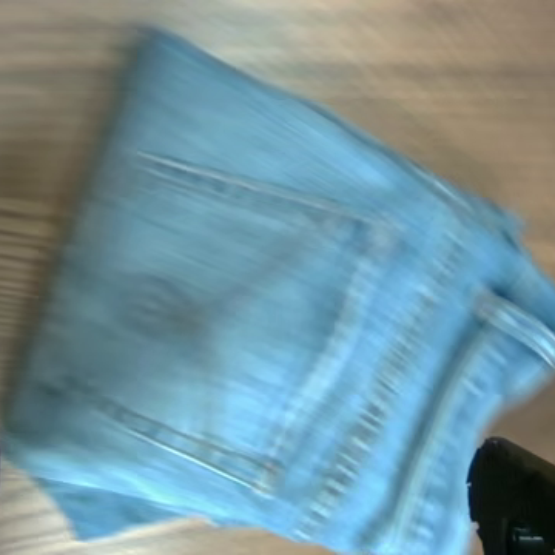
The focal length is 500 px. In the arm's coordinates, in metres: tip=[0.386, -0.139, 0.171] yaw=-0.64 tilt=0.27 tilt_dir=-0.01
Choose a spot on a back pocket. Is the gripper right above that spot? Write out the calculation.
Back pocket: at (221, 267)
Spot straight below the gripper: (168, 267)
Error right in the picture ≈ 0.023 m
Error up in the picture ≈ -0.001 m
Picture right, in the arm's axes = (cos(yaw), sin(yaw)) = (cos(-0.64), sin(-0.64)) = (0.802, -0.597)
Picture up, in the arm's axes = (-sin(yaw), cos(yaw)) = (0.597, 0.802)
Move = error right * picture right + error up * picture up = 0.023 * (0.802, -0.597) + (-0.001) * (0.597, 0.802) = (0.018, -0.015) m
New position = tip + move = (0.386, -0.139) + (0.018, -0.015) = (0.404, -0.154) m
Distance to move = sqrt(0.018^2 + (-0.015)^2) = 0.023 m
Lined up (within 0.02 m)? 0.023 >= 0.02, so no
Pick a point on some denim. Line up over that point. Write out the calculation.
Denim: at (306, 316)
Spot straight below the gripper: (168, 267)
Error right in the picture ≈ 0.065 m
Error up in the picture ≈ -0.027 m
Picture right, in the arm's axes = (cos(yaw), sin(yaw)) = (cos(-0.64), sin(-0.64)) = (0.802, -0.597)
Picture up, in the arm's axes = (-sin(yaw), cos(yaw)) = (0.597, 0.802)
Move = error right * picture right + error up * picture up = 0.065 * (0.802, -0.597) + (-0.027) * (0.597, 0.802) = (0.036, -0.060) m
New position = tip + move = (0.386, -0.139) + (0.036, -0.060) = (0.422, -0.199) m
Distance to move = sqrt(0.036^2 + (-0.060)^2) = 0.070 m
Lined up to begin with (within 0.02 m)? 0.070 >= 0.02, so no
